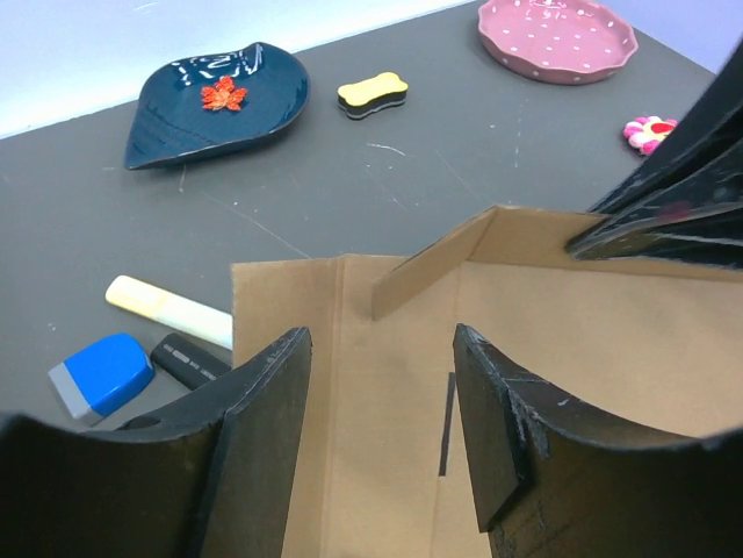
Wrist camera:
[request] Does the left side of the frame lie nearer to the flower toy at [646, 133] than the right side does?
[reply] No
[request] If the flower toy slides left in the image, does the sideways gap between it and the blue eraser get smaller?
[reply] Yes
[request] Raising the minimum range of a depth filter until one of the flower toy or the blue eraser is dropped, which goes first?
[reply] The blue eraser
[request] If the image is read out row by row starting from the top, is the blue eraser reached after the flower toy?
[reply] Yes
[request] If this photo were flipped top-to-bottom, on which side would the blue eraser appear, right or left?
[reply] Left
